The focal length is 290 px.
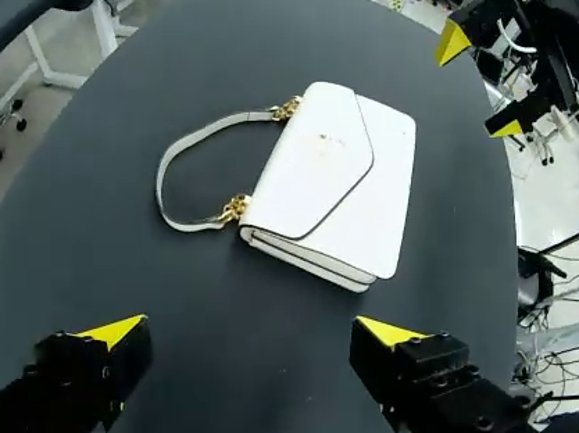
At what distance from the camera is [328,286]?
10.93 inches

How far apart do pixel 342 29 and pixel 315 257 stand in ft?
1.522

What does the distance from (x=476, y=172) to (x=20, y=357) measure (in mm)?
645

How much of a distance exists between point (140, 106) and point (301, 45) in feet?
0.900

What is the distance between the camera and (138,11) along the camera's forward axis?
1.670 meters

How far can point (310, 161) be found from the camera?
259 millimetres

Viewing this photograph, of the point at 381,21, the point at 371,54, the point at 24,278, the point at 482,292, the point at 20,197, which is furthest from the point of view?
the point at 381,21

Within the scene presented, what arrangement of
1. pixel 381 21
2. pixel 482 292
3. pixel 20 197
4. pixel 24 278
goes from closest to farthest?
pixel 24 278
pixel 20 197
pixel 482 292
pixel 381 21

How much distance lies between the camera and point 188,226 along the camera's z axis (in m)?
0.267

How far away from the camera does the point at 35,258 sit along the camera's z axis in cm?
21.8

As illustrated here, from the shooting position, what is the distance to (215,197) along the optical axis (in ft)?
0.947

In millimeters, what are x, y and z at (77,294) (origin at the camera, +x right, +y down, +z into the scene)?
(-200, 76, 219)

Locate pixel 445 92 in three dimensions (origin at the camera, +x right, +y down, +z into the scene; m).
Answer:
(0.303, -0.232, 0.468)

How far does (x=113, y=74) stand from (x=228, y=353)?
1.286ft

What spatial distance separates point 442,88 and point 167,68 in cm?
48.2

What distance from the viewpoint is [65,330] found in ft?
0.664

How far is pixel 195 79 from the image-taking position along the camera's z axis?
13.67 inches

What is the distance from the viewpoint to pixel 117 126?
0.297 metres

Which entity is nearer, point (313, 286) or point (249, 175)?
point (313, 286)

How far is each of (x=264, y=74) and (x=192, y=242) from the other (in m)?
0.255

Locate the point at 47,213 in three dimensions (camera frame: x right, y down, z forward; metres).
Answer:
(-0.259, -0.005, 0.239)

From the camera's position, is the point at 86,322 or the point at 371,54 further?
the point at 371,54
